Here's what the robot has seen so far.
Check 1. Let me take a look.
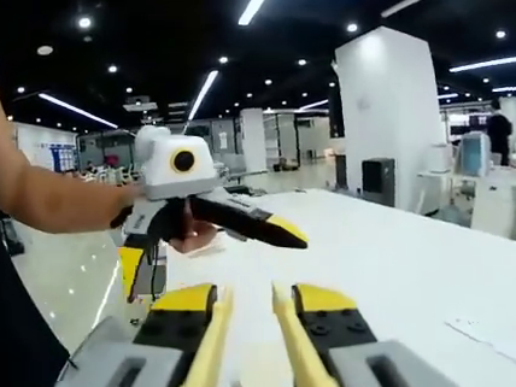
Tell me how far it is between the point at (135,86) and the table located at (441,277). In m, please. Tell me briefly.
About 5.33 meters.
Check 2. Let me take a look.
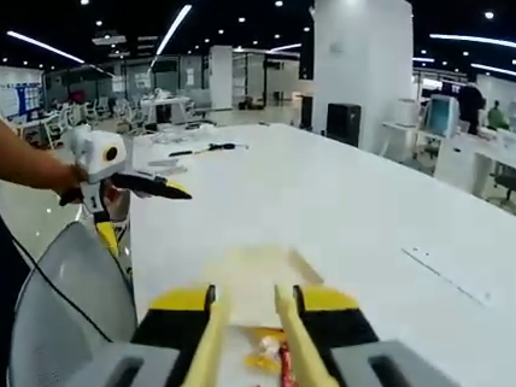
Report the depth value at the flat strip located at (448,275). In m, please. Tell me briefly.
0.43 meters, roughly.
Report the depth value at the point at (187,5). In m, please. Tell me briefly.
Maybe 3.42 meters.
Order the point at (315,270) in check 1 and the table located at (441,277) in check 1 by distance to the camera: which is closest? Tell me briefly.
The table located at (441,277) in check 1 is nearer.
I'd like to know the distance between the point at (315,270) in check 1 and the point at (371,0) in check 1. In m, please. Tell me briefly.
About 2.96 meters, straight-line.
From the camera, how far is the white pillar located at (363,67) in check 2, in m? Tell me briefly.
2.53 meters, roughly.
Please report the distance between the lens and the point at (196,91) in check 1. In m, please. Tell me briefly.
5.05 meters or so.
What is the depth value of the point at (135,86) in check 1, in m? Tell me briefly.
About 4.30 meters from the camera.
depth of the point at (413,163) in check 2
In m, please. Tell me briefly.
The camera is 2.76 meters from the point at (413,163) in check 2.
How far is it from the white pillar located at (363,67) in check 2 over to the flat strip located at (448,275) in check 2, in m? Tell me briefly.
Approximately 2.81 meters.
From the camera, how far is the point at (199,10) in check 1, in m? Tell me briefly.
Depth: 2.29 meters.
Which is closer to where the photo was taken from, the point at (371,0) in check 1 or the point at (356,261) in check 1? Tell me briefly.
The point at (356,261) in check 1 is closest.
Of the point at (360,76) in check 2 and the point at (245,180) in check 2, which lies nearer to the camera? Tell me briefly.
It's the point at (245,180) in check 2.
